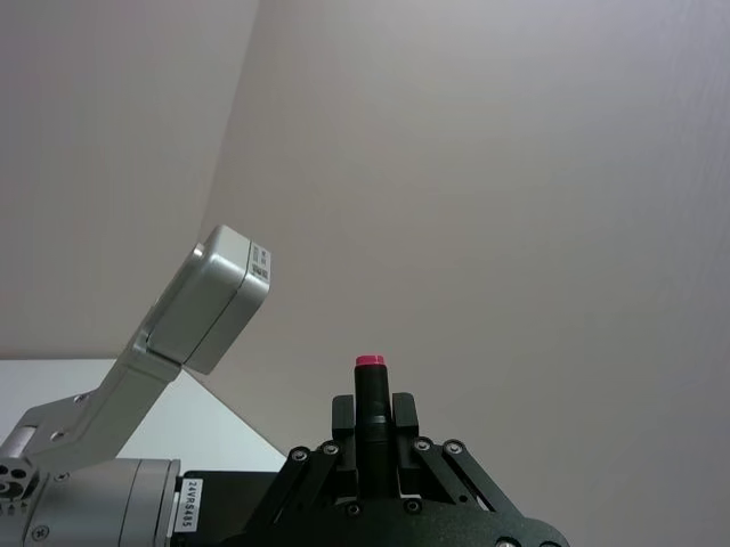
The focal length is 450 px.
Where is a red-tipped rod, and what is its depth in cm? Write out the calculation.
Location: (373, 416)
Opposite edges: (356, 428), (392, 425)
Size in the image = sqrt((392 - 356)**2 + (428 - 425)**2) = 36 px
Real size ~ 1.2 cm
Depth = focal length * real size / size in the image = 450 * 1.2 / 36 = 15.0 cm
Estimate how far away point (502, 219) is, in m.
0.448
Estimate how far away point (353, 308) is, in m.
0.571
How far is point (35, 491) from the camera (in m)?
0.174
